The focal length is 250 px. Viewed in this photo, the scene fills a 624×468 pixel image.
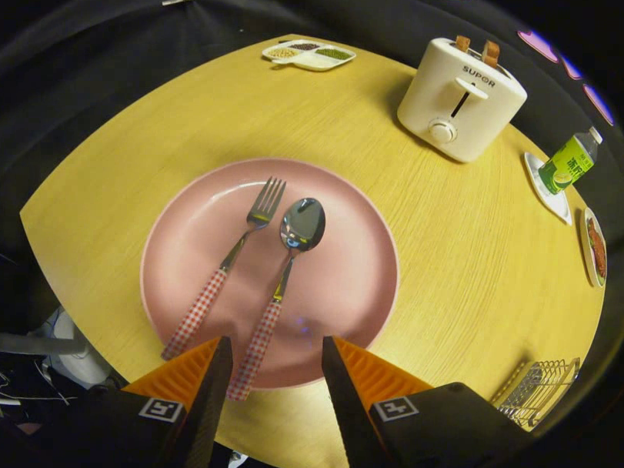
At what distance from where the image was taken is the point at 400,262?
232 millimetres

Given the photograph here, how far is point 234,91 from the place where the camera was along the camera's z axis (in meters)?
0.337

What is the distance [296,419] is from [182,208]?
0.795ft

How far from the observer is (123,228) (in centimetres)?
21.8

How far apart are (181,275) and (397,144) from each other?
12.26 inches

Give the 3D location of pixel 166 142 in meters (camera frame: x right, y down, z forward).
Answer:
(-0.187, -0.143, 0.274)

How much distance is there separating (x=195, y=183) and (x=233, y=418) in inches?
9.65

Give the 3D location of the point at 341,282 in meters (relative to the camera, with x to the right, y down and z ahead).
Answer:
(0.026, 0.047, 0.211)

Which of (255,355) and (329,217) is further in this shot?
(329,217)

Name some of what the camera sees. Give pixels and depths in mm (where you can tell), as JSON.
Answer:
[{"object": "pink plate", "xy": [355, 282], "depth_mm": 211}, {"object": "wire cutlery holder", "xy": [538, 392]}, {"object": "toaster", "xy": [460, 100], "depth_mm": 210}, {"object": "bench", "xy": [460, 251], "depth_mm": 244}, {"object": "bottle", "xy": [569, 162]}, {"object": "spoon", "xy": [282, 282], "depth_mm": 202}]

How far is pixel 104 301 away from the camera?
0.182 m

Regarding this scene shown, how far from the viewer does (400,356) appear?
192 millimetres

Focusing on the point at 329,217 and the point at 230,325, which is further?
the point at 329,217

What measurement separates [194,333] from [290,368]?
0.270 feet

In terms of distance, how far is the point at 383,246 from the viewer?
0.213 meters

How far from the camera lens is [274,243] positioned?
22.1 cm

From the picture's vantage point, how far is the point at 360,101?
0.347 m
